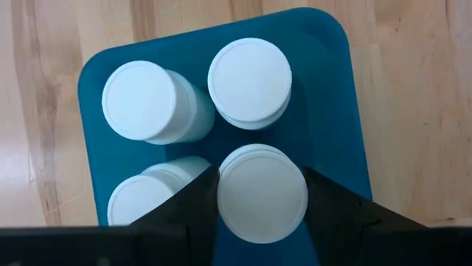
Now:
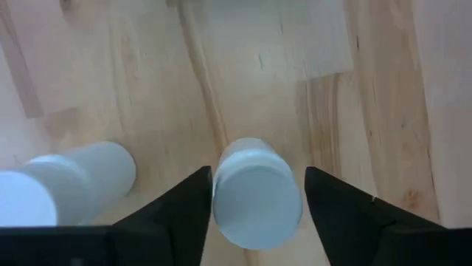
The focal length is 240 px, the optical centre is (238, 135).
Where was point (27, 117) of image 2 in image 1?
out of view
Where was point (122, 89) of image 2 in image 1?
out of view
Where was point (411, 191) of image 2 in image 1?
out of view
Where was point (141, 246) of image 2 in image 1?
on the gripper
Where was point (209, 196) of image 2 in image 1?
on the gripper
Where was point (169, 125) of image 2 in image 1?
out of view
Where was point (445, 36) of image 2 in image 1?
out of view
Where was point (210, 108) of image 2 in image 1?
out of view
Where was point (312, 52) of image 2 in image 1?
out of view
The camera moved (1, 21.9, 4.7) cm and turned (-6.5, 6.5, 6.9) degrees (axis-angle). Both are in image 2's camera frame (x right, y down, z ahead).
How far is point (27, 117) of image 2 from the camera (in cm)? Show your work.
Same point in image 1: out of view, so can't triangulate
Estimated depth: about 18.2 cm
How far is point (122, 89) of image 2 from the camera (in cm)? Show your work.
Same point in image 1: out of view, so can't triangulate
Estimated depth: about 18.0 cm
